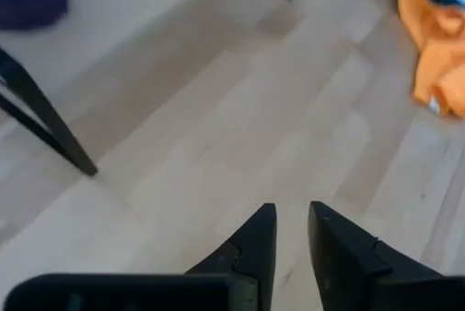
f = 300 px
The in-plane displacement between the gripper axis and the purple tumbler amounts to 7 inches left and 3 inches up.
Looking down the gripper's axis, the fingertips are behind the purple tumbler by 4 inches.
